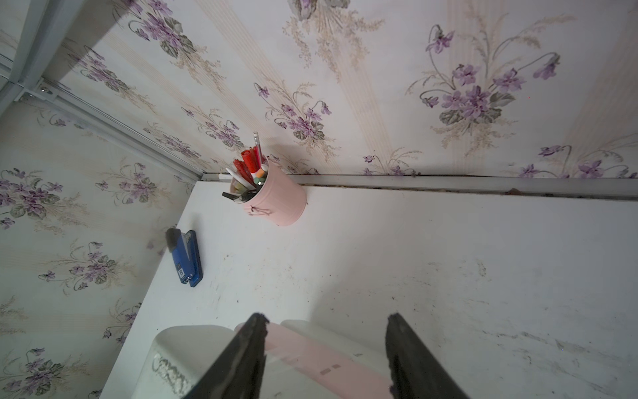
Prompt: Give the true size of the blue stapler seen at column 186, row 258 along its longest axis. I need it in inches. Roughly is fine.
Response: about 5 in

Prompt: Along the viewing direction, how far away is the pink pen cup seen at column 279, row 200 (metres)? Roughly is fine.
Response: about 0.40 m

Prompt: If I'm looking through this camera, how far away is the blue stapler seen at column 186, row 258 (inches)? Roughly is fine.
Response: about 21 in

